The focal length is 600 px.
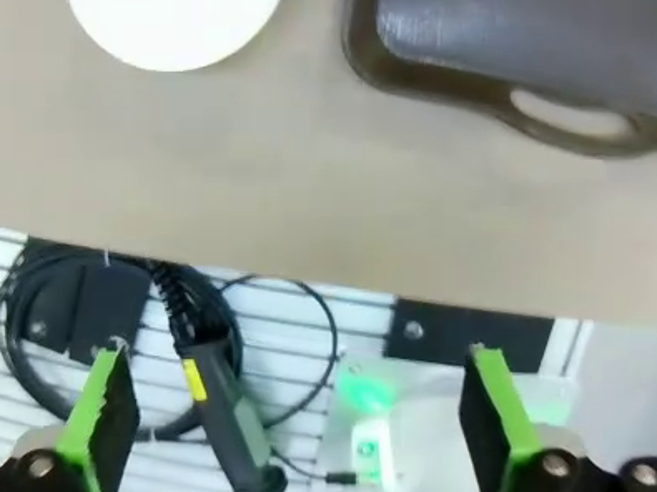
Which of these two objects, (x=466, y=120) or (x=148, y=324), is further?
(x=148, y=324)

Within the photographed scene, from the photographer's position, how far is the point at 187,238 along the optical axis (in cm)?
35.5

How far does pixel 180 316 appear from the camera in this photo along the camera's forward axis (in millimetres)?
490

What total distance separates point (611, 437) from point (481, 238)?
147.0 cm

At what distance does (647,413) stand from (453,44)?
1563mm

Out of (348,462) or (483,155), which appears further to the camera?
(348,462)

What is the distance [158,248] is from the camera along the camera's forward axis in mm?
357

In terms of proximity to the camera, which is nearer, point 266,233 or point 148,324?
point 266,233

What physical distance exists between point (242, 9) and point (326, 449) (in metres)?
0.422

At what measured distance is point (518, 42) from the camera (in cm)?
32.1

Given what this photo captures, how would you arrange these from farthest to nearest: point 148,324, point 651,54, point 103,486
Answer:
1. point 148,324
2. point 651,54
3. point 103,486

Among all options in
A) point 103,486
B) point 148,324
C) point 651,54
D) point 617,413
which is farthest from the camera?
point 617,413

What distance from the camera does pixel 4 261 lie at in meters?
0.508

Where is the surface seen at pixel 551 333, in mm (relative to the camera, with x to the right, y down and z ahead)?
(209, 84, 537)

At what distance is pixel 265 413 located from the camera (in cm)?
55.9

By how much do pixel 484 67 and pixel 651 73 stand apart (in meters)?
0.111

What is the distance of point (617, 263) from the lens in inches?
14.42

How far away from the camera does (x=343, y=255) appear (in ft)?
1.181

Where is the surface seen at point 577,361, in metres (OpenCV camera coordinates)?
(0.245, 0.115, 0.552)

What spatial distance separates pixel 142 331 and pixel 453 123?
33.8 centimetres

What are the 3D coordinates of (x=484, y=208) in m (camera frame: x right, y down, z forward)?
(0.094, -0.021, 0.353)

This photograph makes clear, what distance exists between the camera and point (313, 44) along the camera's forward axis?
32.2cm

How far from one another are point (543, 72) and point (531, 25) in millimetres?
28
